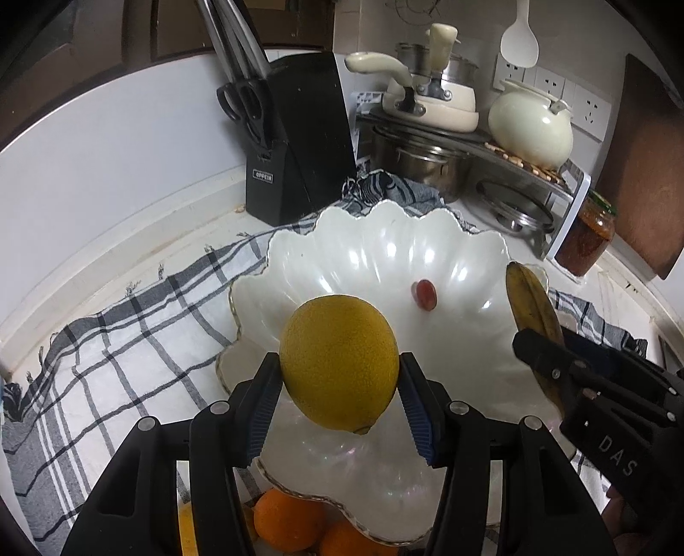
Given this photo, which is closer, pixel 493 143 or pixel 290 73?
pixel 290 73

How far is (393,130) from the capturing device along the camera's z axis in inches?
14.61

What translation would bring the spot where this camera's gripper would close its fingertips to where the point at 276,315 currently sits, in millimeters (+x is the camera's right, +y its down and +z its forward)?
(-47, -16, 67)

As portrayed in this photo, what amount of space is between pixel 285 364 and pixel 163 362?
0.172 m

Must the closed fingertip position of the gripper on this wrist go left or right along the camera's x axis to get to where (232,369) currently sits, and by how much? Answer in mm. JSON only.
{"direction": "left", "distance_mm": 60}

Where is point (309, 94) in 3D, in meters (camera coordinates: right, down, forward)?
(-0.033, -0.222, 0.237)

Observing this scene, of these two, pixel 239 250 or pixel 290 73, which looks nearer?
pixel 290 73

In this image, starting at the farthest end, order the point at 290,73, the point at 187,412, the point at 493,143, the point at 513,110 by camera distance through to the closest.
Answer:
1. the point at 493,143
2. the point at 513,110
3. the point at 290,73
4. the point at 187,412

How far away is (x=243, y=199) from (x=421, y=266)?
0.937 ft

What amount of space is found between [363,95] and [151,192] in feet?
1.214

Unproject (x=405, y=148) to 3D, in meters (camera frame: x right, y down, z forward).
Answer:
(0.106, -0.228, 0.367)

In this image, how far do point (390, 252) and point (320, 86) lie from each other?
21.4 cm

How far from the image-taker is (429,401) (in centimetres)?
8.1

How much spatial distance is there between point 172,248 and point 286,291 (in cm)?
21.6

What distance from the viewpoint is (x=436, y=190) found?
0.386 meters

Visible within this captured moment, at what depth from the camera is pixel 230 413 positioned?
0.073 m

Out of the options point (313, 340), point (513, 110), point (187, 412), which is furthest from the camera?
point (513, 110)

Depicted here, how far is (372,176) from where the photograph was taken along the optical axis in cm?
37.4

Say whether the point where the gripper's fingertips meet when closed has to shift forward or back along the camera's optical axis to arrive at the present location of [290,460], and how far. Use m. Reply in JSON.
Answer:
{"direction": "back", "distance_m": 0.018}

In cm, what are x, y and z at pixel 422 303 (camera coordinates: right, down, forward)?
(8.1, 1.2, 24.7)

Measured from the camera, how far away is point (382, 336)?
10.5 cm

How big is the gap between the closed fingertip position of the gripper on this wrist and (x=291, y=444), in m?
0.056

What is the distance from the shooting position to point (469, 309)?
0.818 feet

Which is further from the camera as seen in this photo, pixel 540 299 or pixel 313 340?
pixel 540 299

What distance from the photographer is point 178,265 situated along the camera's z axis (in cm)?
28.4

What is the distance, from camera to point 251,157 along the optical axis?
1.005 feet

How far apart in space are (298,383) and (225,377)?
0.183ft
